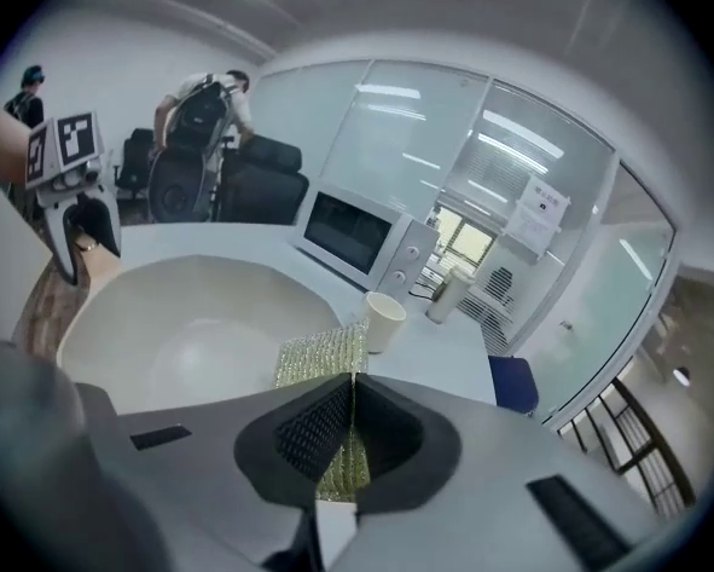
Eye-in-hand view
1. What's the camera's distance to the yellow scrubber at x=320, y=357, in meters? Return JSON.
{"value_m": 0.129}
2. Of point x=347, y=182 and point x=191, y=298, which sits deeper in the scene? Return JSON.
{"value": "point x=347, y=182"}
3. Now find how far the yellow scrubber at x=320, y=357 is from point x=191, y=298. Use meters. Return JSON.
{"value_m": 0.263}
4. Is the gap between the camera and point x=300, y=202 smaller than 2m? Return JSON.
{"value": true}
5. What's the camera's distance to point x=347, y=236, in meters? Return JSON.
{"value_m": 0.524}
6. Is distance camera to point x=408, y=311 smaller than 0.2m? Return JSON.
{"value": false}
7. Tell me how far into the scene point x=385, y=225 sits, measured from the camera. Use meters. Return JSON.
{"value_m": 0.462}
